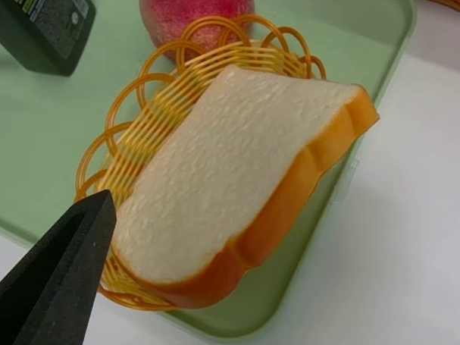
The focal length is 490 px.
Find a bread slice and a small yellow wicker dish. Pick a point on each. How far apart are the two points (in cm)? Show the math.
Bread slice: pixel (272, 126), depth ≈ 24.1 cm
Small yellow wicker dish: pixel (130, 139), depth ≈ 28.6 cm
Difference in the image plane ≈ 8.1 cm
Depth difference = 28.6 - 24.1 = 4.5 cm
Total distance = √(difference in the image plane² + depth difference²) = √(8.1² + 4.5²) = 9.3 cm
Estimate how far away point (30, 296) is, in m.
0.09
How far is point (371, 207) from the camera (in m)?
0.30
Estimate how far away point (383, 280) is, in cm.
29.0
